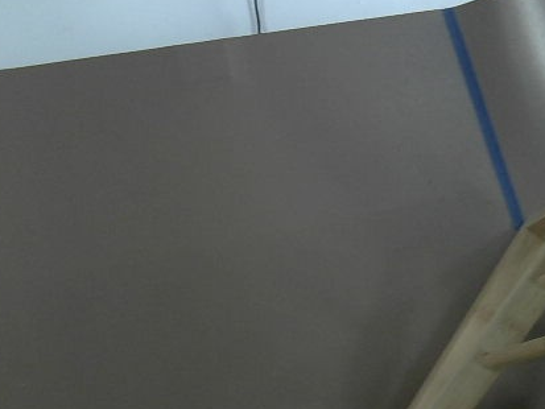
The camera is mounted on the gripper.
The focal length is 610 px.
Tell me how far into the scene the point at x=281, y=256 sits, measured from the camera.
It's roughly 17 inches from the lens.
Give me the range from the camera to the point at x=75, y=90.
Depth: 18 inches.
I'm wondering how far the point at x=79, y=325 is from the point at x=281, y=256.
The distance is about 6 inches.
